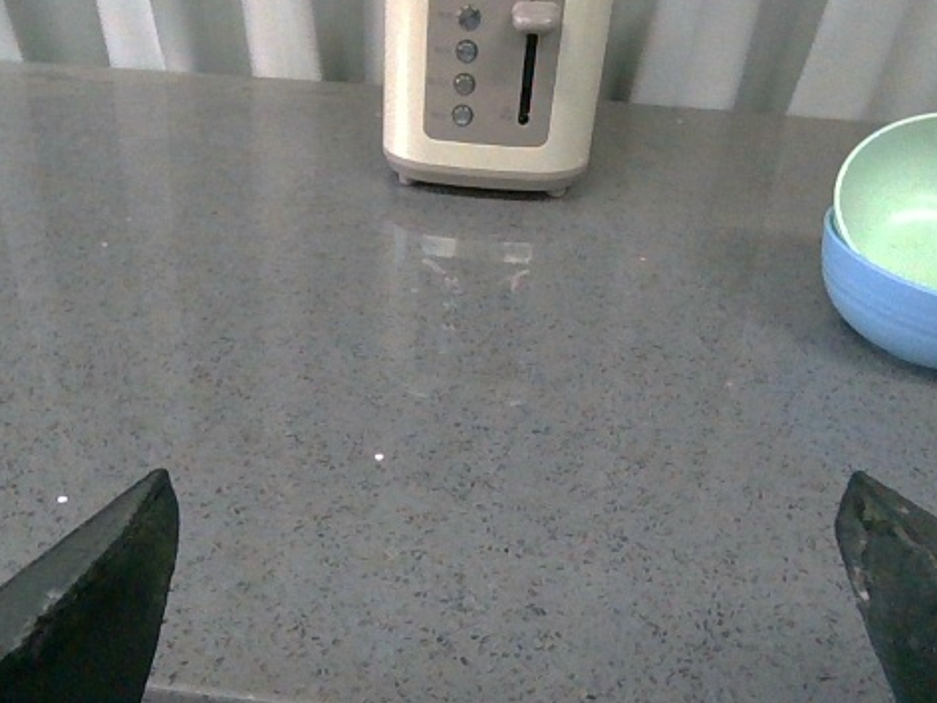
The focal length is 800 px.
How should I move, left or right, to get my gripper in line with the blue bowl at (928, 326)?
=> Pretty sure it's right.
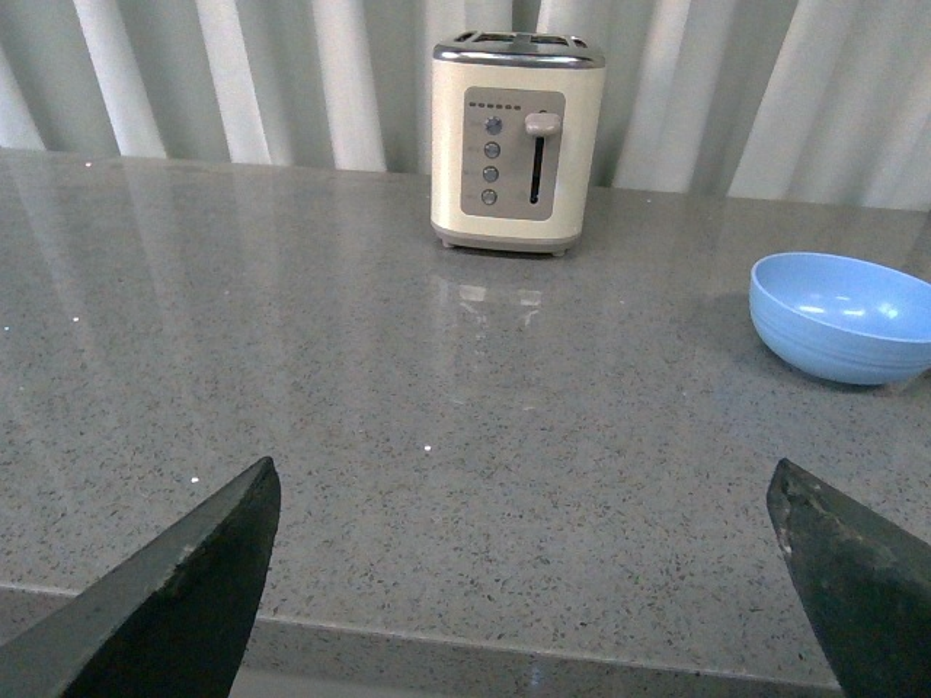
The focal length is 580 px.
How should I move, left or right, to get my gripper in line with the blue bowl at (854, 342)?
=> Pretty sure it's right.
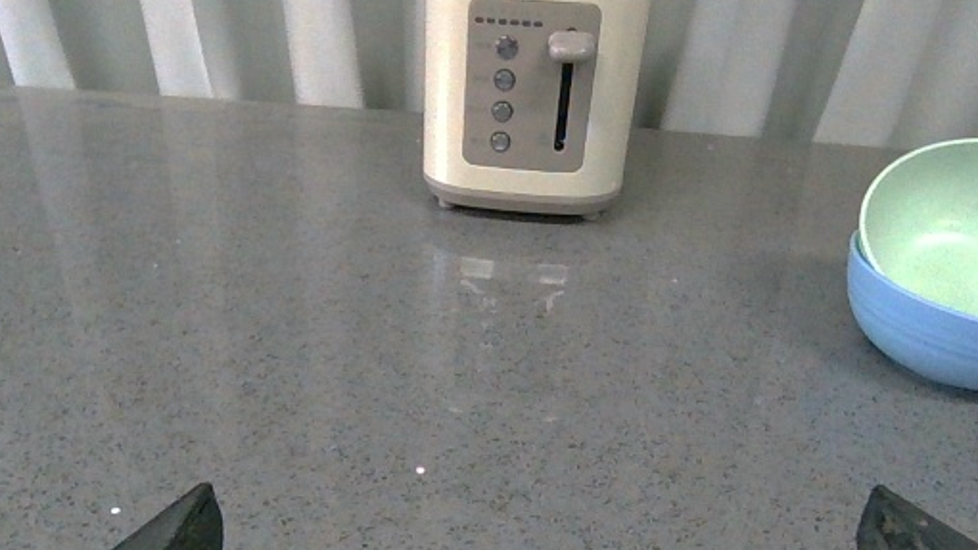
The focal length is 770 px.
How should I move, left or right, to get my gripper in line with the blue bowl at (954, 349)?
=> Pretty sure it's right.
